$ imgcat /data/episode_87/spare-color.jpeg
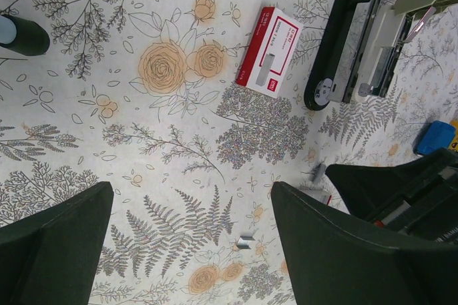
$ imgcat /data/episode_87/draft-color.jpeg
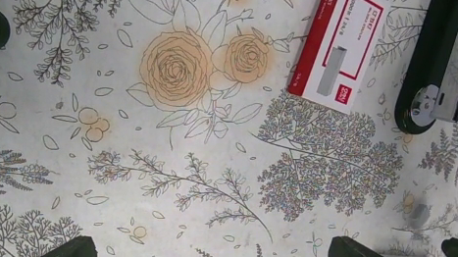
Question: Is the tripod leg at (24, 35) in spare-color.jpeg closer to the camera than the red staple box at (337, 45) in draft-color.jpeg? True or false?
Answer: True

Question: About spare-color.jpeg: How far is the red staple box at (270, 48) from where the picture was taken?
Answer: 24.2 cm

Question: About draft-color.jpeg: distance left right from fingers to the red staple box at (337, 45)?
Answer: Right: 6.8 cm

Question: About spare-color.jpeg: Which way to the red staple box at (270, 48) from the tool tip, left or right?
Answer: Right

